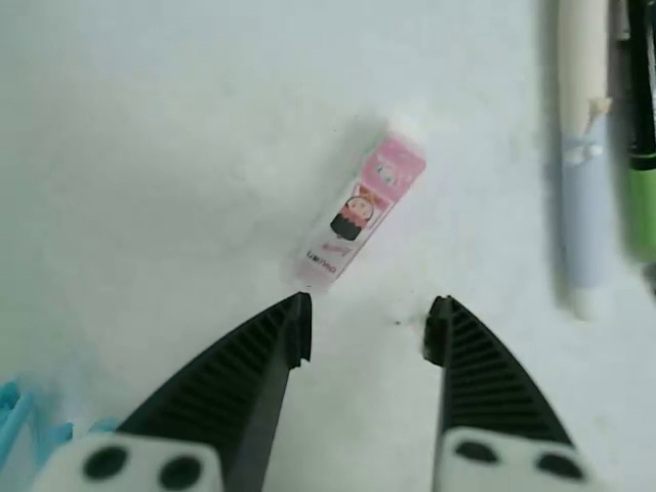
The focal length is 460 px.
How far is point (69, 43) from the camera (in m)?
0.159
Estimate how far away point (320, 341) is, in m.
0.206
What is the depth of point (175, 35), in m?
0.157
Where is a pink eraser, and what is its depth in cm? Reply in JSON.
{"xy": [393, 166], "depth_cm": 16.5}
